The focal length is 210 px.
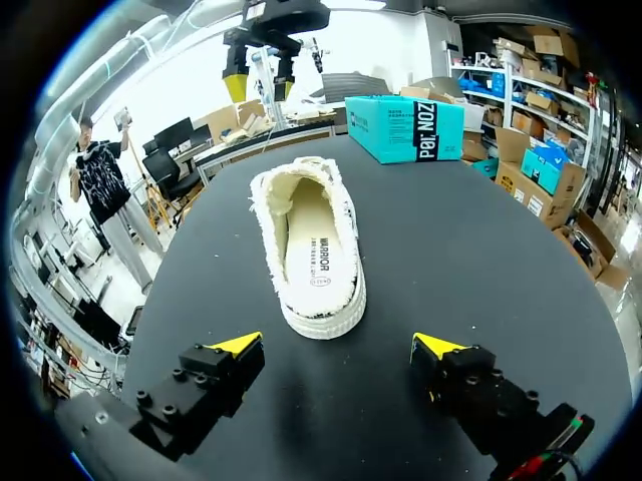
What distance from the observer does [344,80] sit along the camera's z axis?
209.7 centimetres

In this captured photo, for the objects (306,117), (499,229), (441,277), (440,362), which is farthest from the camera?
(306,117)

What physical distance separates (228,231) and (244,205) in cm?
8.0

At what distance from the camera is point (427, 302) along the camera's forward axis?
0.181m

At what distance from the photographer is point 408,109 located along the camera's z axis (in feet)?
1.093

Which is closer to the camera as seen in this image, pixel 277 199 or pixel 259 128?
pixel 277 199

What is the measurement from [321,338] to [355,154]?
18.42 inches

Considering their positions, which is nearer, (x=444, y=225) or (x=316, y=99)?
(x=444, y=225)

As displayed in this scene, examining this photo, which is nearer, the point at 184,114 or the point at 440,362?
the point at 440,362

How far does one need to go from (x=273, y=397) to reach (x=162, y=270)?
11.59 inches

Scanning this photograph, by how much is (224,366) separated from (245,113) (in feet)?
6.074

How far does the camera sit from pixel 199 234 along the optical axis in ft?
1.064

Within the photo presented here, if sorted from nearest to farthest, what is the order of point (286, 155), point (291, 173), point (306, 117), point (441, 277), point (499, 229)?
point (291, 173)
point (441, 277)
point (499, 229)
point (286, 155)
point (306, 117)

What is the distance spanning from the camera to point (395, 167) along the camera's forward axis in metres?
0.407

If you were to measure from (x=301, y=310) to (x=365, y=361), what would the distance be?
0.067 meters

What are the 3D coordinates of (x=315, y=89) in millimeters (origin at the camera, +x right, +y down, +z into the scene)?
(-261, -2224, 2163)

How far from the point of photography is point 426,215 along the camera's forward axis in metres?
0.276

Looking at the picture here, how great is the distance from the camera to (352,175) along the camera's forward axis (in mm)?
397

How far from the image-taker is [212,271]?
0.818 ft

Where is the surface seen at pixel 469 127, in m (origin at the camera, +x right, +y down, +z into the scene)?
(1.197, -1.139, 1.326)

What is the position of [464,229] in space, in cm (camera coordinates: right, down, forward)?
(17.6, -3.5, 24.6)

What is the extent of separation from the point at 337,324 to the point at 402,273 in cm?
9.3

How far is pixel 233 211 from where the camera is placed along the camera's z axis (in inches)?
14.20
